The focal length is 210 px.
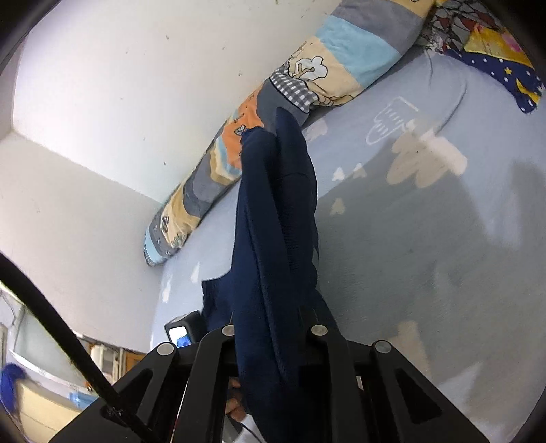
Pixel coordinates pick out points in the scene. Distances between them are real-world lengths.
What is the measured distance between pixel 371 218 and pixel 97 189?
5.378 feet

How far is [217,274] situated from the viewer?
0.533 meters

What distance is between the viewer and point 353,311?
0.212 meters

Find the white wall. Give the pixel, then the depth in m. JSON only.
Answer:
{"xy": [119, 85], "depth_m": 0.729}

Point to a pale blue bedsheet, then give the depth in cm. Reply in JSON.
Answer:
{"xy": [409, 238], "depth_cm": 19.3}

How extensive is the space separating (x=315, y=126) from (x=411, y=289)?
44.7 cm

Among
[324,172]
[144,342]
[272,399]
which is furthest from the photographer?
[144,342]

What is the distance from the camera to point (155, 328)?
0.877 meters

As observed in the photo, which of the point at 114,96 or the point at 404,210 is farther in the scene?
the point at 114,96

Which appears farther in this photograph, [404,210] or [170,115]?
[170,115]

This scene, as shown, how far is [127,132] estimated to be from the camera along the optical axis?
3.233 feet

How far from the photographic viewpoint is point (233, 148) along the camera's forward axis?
2.068 ft

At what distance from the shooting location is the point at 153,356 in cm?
6.1

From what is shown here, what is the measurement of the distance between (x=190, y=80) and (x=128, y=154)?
660 mm

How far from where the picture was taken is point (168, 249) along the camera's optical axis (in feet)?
3.335

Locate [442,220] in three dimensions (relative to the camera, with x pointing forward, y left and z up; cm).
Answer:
(16.5, -18.2, 1.3)

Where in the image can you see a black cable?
(51, 313)

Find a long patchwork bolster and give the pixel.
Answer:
(273, 112)

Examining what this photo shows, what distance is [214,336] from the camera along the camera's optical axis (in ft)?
0.254

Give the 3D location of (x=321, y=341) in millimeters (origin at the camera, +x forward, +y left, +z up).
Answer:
(74, -21, -43)

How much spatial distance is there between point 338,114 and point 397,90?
0.530 ft

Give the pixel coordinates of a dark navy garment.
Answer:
(276,218)
